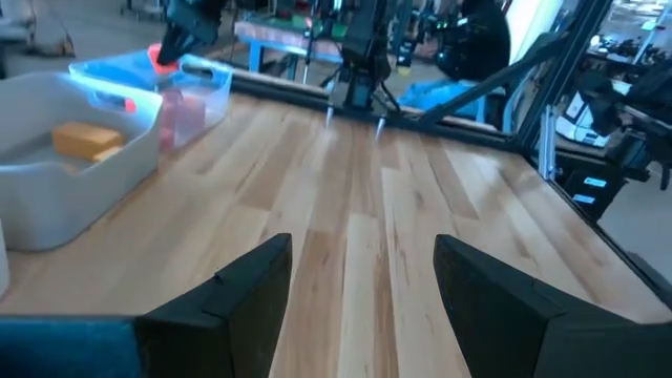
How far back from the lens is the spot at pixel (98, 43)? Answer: 3425 mm
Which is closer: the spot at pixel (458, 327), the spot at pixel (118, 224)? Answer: The spot at pixel (458, 327)
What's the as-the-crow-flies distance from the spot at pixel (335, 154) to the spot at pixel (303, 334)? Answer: 337 mm
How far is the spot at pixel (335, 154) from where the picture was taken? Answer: 548 mm
